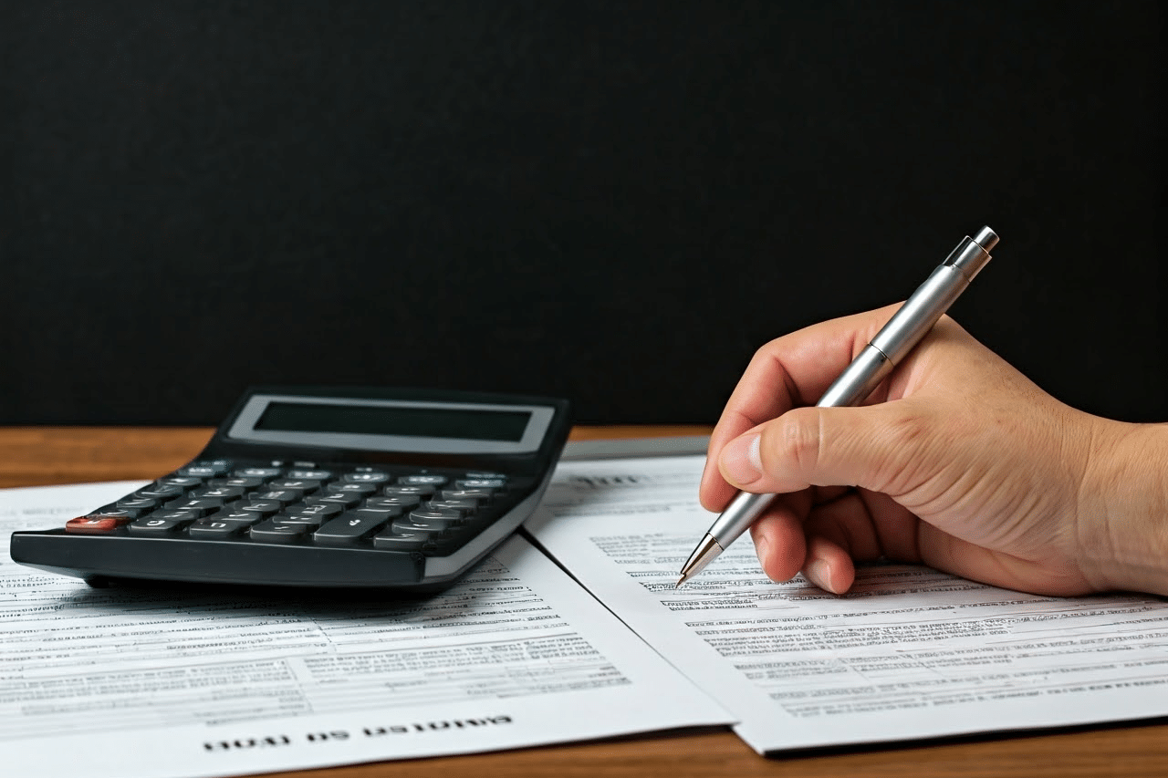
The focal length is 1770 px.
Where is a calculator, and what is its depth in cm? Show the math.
Pixel: (328, 494)
Opposite edges: (15, 555), (562, 448)
Apparent span = √((562 - 15)² + (555 - 448)²) = 557 px
Actual span ≈ 15.9 cm
Distance = focal length · actual span / apparent span = 1770 · 15.9 / 557 = 50.5 cm
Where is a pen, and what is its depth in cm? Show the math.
Pixel: (863, 378)
Opposite edges: (678, 585), (989, 230)
Apparent span = √((989 - 678)² + (585 - 230)²) = 472 px
Actual span ≈ 12.9 cm
Distance = focal length · actual span / apparent span = 1770 · 12.9 / 472 = 48.4 cm
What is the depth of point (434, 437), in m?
0.585
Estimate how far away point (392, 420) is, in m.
0.597
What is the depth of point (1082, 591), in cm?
46.7
